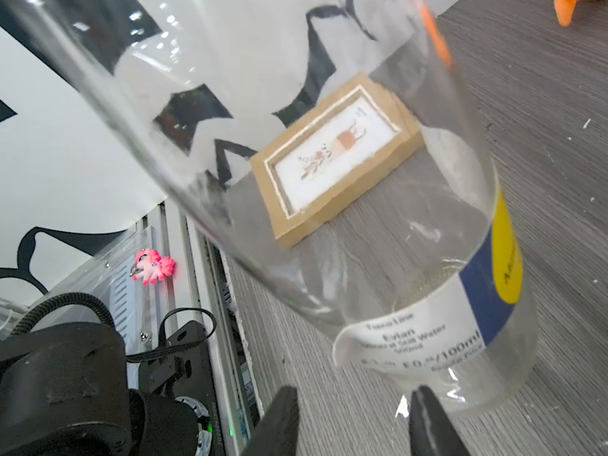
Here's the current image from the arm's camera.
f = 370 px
Operator: What's the spatial distance between the spot at pixel [20, 165] and the spot at pixel [484, 415]? Give it in centimetres. Digits only.
Robot: 51.2
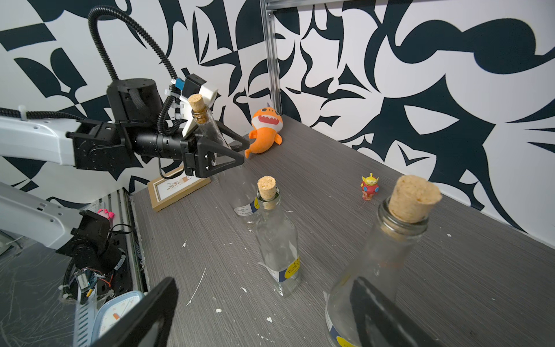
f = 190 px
Operator: What's the spatial distance between the spot at pixel [244, 289] and the spot at pixel [138, 18]? Give it in centimetres. Digits only.
Robot: 71.7
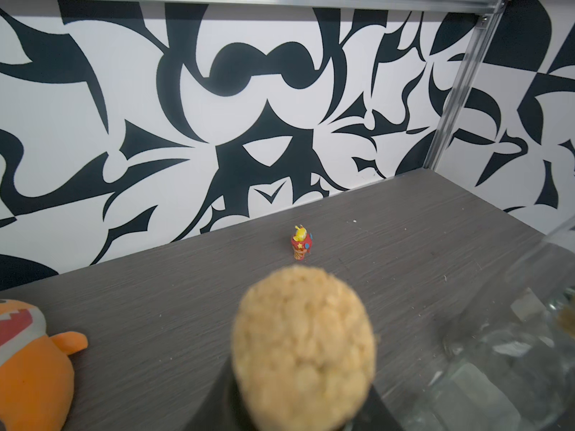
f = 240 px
Operator: What's the spatial distance between the spot at pixel [379, 349] and the spot at pixel [120, 342]? Give it in centimetres. Digits only.
Robot: 38.6
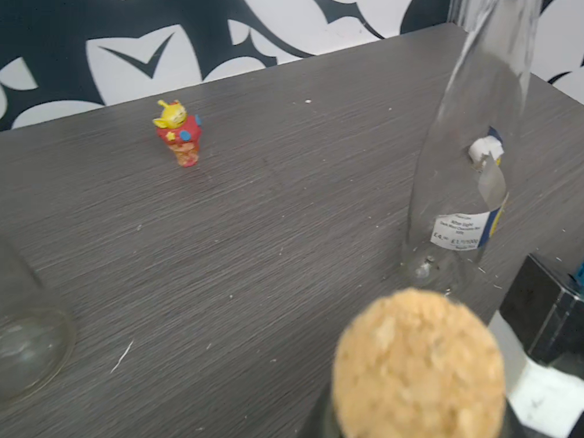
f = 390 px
Operator: What's the spatial distance between the spot at pixel [284, 426] and the spot at pixel [45, 434]? Give it in centimetres. Digits only.
Robot: 15.5
